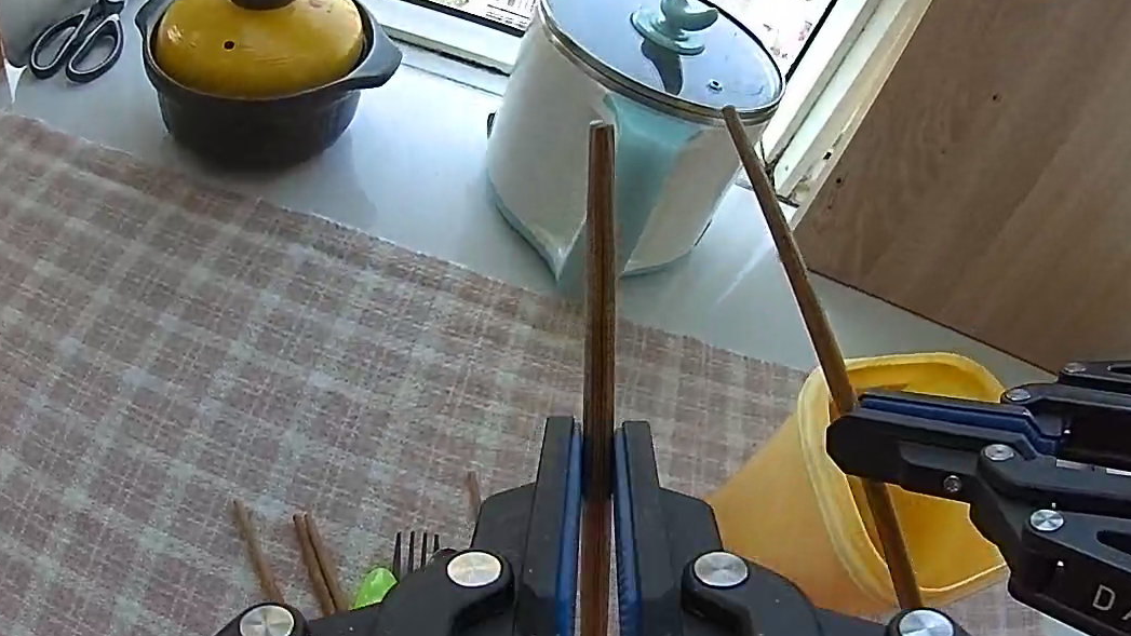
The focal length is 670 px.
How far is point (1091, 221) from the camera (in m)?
0.482
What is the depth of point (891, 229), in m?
0.514
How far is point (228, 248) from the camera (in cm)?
36.5
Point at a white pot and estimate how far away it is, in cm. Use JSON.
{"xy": [592, 64], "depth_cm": 35.0}
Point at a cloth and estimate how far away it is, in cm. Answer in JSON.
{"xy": [136, 355], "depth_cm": 30.0}
